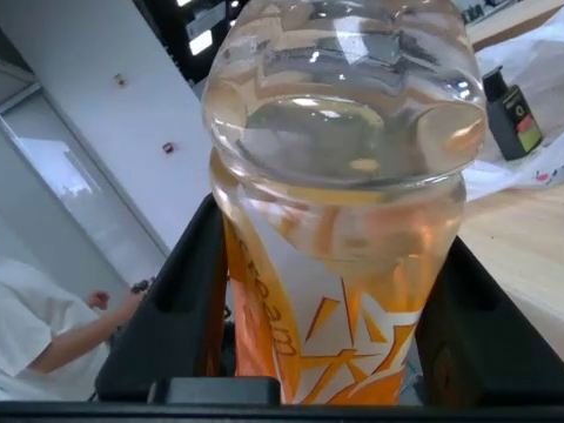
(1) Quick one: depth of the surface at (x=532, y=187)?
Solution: 17.6in
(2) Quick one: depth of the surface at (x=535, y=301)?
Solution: 12.5in
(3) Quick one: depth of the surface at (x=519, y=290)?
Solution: 13.2in
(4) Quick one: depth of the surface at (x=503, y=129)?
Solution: 21.6in
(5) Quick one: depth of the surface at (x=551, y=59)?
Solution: 21.9in
